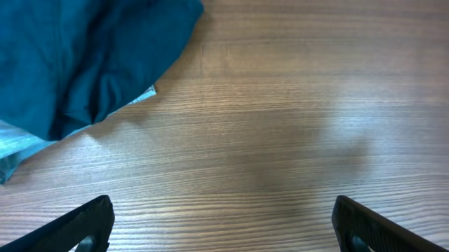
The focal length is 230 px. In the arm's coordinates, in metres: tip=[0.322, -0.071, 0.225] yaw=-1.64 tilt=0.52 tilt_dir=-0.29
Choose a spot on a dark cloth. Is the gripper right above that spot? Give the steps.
Dark cloth: at (89, 50)
Spot straight below the gripper: (202, 157)
Offset right in the picture: about -0.117 m
Offset up in the picture: about 0.115 m
Picture right, in the arm's axes = (cos(yaw), sin(yaw)) = (cos(-1.64), sin(-1.64)) = (-0.069, -0.998)
Picture up, in the arm's axes = (-sin(yaw), cos(yaw)) = (0.998, -0.069)
Move = offset right * picture right + offset up * picture up = -0.117 * (-0.069, -0.998) + 0.115 * (0.998, -0.069) = (0.123, 0.109) m
Goal = tip + move = (0.322, -0.071) + (0.123, 0.109) = (0.445, 0.038) m
Length of the move = sqrt(0.123^2 + 0.109^2) = 0.164 m
Lined up (within 0.02 m)? 0.164 >= 0.02, so no
